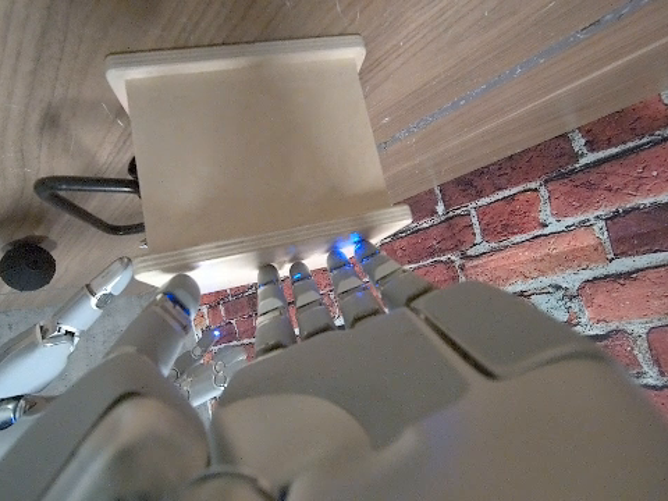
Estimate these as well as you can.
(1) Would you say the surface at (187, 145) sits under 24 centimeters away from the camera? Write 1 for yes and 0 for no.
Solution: 1
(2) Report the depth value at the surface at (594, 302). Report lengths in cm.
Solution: 46.6
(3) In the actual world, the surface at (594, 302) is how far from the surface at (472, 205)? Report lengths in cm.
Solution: 20.1
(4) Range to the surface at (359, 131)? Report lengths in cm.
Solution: 17.0
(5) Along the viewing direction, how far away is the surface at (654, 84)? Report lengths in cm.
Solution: 39.8
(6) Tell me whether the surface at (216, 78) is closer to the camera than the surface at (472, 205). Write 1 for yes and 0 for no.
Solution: 1
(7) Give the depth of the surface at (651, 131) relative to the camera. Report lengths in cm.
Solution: 43.5
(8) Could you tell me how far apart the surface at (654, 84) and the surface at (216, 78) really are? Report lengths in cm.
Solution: 48.7
